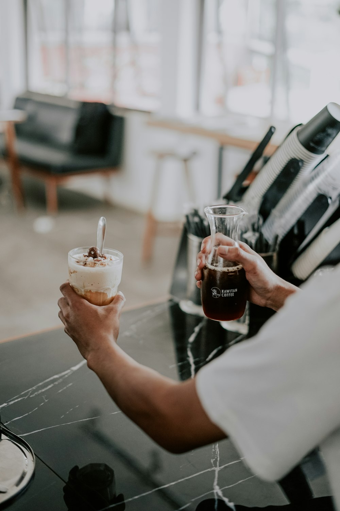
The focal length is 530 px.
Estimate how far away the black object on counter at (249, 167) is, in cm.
148.2
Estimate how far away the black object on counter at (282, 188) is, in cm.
137.8
